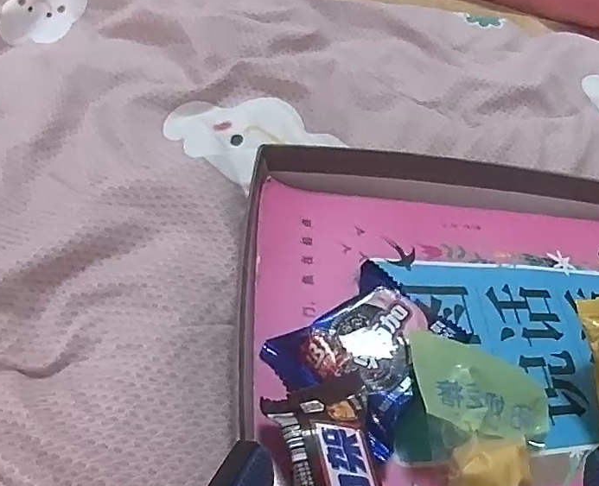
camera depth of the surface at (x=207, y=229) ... 27 cm.
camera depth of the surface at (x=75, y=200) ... 28 cm.
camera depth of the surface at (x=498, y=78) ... 41 cm.
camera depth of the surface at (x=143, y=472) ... 19 cm.
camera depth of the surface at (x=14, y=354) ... 22 cm.
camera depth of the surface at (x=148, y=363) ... 22 cm.
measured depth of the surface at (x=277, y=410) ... 20 cm.
